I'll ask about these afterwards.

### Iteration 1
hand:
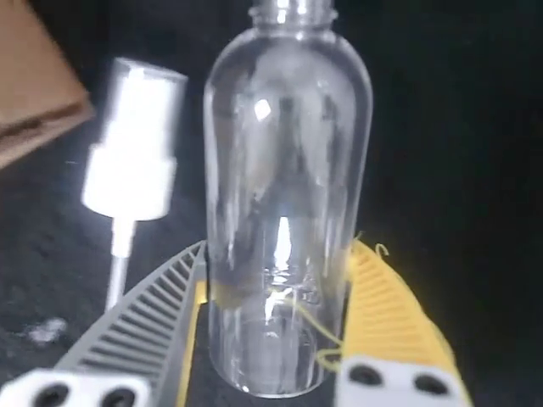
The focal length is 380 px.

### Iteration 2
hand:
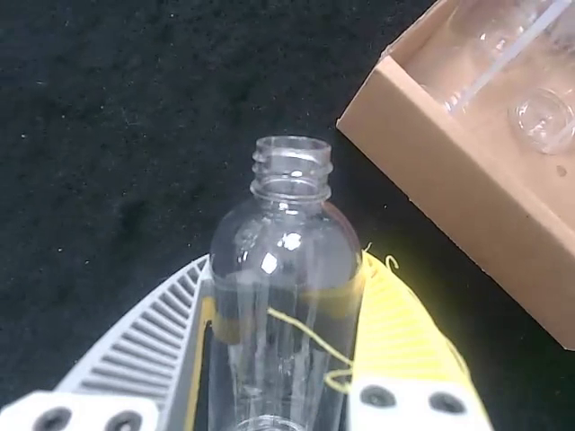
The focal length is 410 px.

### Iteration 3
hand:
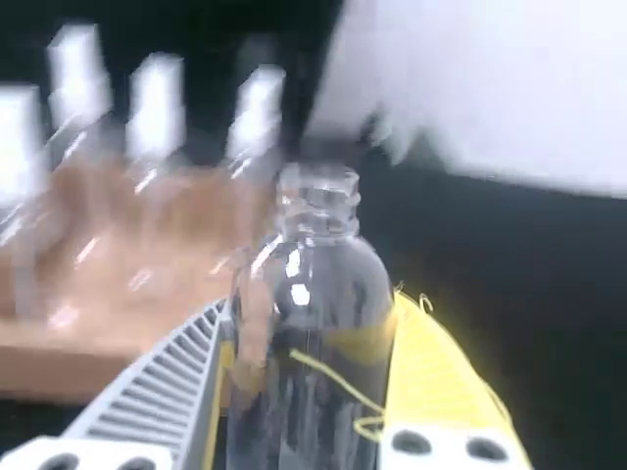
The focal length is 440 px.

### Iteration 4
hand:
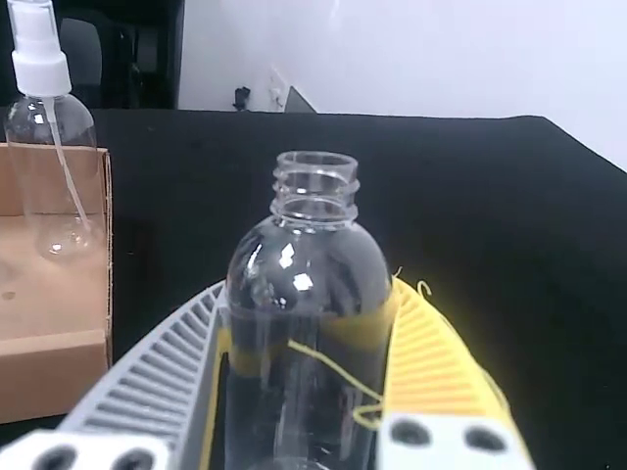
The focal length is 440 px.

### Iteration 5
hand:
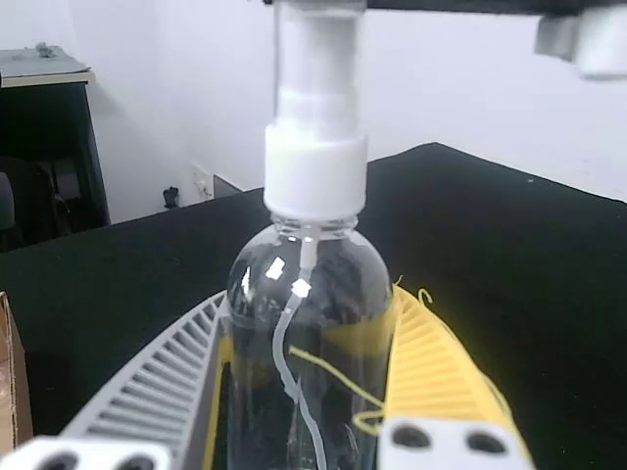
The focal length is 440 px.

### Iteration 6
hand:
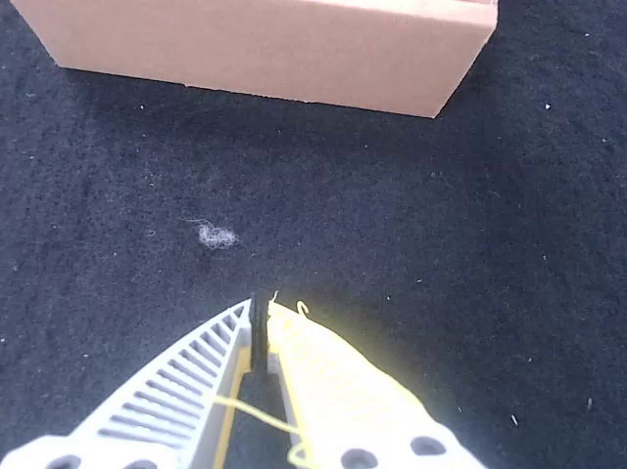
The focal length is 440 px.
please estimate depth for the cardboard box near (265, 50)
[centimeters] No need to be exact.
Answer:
Approximately 17 centimetres
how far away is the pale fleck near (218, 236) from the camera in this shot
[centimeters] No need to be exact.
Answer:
Approximately 18 centimetres
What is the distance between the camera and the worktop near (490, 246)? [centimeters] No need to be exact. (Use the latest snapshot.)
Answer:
Approximately 18 centimetres
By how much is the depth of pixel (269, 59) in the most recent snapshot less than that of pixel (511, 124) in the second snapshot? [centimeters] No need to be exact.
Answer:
5 centimetres
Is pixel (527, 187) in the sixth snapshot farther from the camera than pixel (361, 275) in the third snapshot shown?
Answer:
Yes
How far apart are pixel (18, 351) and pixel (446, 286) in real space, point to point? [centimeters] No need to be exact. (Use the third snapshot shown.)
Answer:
Approximately 31 centimetres
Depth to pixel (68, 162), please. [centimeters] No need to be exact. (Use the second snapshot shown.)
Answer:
Approximately 18 centimetres
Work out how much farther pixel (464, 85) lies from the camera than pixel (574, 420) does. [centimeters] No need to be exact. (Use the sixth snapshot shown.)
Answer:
Approximately 4 centimetres
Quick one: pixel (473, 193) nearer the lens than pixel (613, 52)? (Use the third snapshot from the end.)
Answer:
Yes
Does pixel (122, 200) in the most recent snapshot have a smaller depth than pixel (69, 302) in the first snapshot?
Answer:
No
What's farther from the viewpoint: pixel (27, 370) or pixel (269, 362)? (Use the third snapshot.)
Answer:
Pixel (27, 370)
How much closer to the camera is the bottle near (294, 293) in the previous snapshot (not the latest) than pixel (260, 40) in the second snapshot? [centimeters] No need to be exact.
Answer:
11 centimetres
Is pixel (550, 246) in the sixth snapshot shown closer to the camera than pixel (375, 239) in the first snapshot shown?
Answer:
No
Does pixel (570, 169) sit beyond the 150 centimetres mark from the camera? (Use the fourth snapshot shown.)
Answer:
No
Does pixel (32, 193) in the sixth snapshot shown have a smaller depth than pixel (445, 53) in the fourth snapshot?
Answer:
Yes
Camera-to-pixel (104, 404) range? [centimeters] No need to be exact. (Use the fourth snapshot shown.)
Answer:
Approximately 8 centimetres
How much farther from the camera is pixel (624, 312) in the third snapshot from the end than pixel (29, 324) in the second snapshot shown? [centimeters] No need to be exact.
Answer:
21 centimetres
